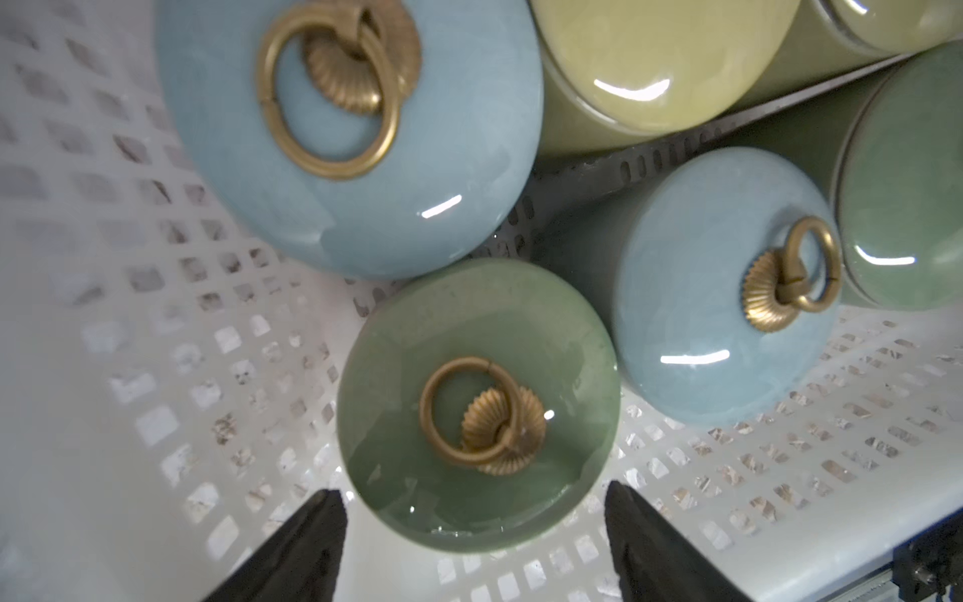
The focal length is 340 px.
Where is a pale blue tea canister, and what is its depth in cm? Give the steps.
Location: (359, 116)
Endpoints: (182, 139), (537, 139)
Size in pixels = 537 - 182 = 355 px
Actual size: about 6.9 cm
Depth = focal length * actual size / size in pixels = 340 * 6.9 / 355 = 6.6 cm
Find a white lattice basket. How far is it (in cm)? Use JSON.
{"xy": [175, 339], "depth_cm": 8.5}
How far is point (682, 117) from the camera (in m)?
0.082
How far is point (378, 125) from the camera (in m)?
0.063
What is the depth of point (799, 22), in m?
0.092
